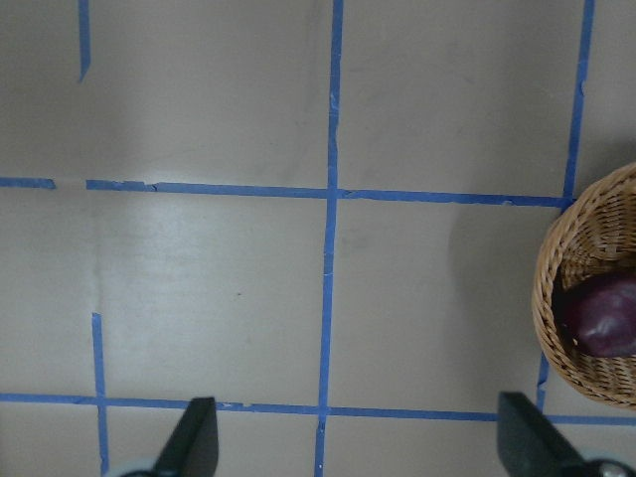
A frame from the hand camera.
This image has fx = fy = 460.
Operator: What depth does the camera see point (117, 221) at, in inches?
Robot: 19 inches
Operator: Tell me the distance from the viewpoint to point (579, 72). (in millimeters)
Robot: 440 millimeters
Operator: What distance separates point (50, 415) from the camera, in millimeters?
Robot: 513 millimeters
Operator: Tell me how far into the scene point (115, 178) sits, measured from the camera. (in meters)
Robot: 0.46 meters
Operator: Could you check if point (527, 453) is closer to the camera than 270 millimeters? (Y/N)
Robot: Y
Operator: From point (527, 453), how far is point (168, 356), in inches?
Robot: 17 inches
